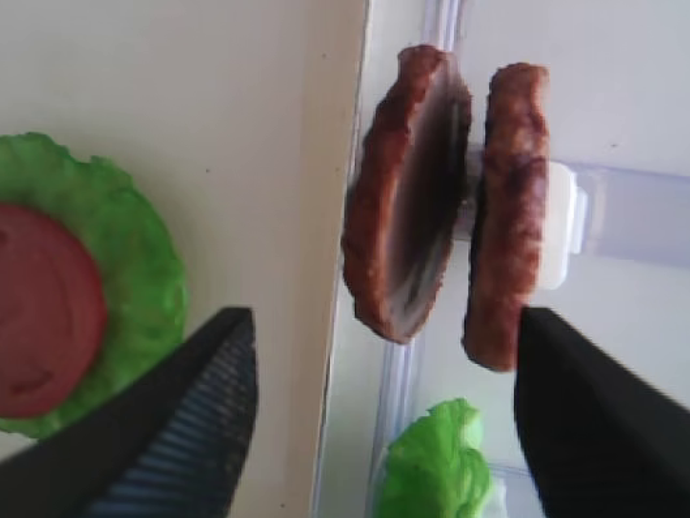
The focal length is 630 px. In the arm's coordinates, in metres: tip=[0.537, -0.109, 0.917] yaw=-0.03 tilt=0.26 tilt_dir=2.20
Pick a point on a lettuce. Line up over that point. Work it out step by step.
Lettuce: pixel (433, 492)
Spot straight below the gripper: (417, 270)
Gap right in the image ≈ 0.002 m
Gap up in the image ≈ -0.103 m
Image right, in the arm's axes = (cos(yaw), sin(yaw)) = (cos(-0.03), sin(-0.03)) = (1.000, -0.030)
Image up, in the arm's axes = (-sin(yaw), cos(yaw)) = (0.030, 1.000)
Move = gap right × image right + gap up × image up = 0.002 × (1.000, -0.030) + (-0.103) × (0.030, 1.000) = (-0.001, -0.103) m
Target = tip + move = (0.537, -0.109) + (-0.001, -0.103) = (0.536, -0.212) m
Length of the move = √((-0.001)² + (-0.103)²) = 0.103 m
Lined up before moving (within 0.02 m)? 0.103 ≥ 0.02, so no
